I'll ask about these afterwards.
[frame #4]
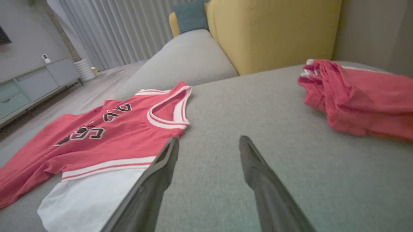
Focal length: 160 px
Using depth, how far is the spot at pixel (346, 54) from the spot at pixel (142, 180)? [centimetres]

67.8 cm

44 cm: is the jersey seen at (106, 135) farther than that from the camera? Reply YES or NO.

NO

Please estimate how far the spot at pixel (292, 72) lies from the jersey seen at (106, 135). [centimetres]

43.7 cm

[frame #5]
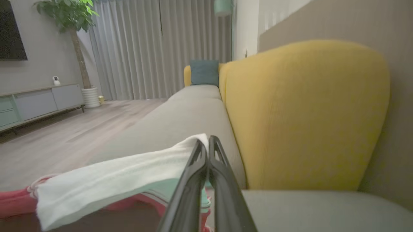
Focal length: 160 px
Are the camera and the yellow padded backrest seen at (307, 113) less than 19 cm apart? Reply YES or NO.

NO

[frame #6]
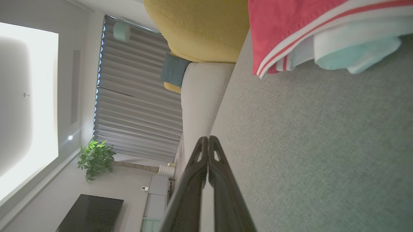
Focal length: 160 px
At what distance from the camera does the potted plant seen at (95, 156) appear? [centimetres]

312.9 cm

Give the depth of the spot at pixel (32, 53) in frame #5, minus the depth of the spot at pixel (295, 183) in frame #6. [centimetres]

198.6 cm

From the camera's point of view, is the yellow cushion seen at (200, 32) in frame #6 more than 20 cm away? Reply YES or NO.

YES

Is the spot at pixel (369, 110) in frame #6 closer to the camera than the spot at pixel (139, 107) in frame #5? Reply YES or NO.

YES

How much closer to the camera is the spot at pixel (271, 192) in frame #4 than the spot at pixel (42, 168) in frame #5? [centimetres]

106.1 cm

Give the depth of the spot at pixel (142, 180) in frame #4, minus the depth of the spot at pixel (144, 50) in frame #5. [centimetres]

-321.8 cm

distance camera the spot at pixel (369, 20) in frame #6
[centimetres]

8.6 cm

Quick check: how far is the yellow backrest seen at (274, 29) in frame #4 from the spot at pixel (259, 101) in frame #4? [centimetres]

33.6 cm

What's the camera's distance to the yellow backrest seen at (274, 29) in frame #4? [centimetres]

48.0 cm

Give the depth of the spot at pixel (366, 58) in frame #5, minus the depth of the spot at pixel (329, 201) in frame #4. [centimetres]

17.5 cm

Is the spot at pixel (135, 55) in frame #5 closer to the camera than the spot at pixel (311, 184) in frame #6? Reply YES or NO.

NO

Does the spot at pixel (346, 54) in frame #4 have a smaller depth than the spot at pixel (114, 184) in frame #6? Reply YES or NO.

YES

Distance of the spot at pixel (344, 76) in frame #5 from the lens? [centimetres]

32.2 cm

